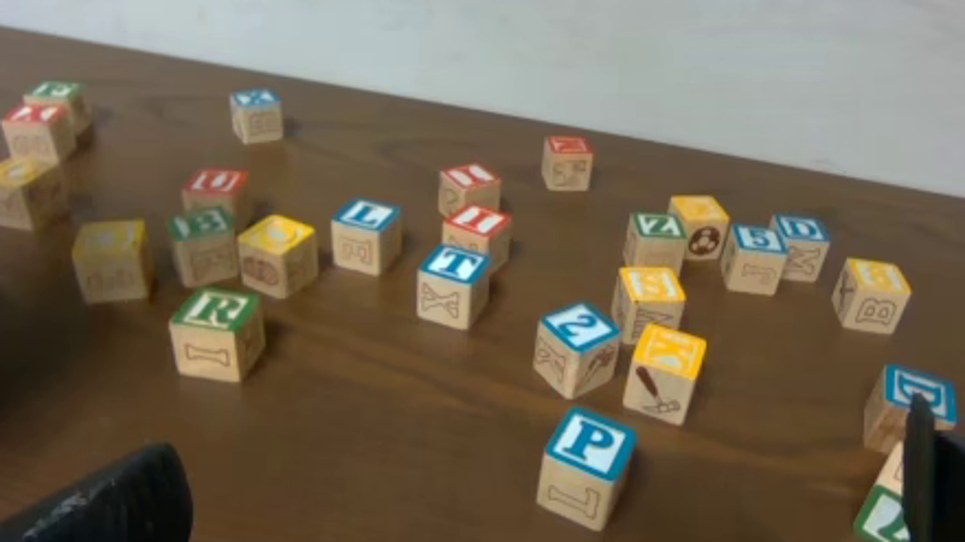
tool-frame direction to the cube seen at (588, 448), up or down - Down.
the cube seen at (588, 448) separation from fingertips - 187 millimetres.
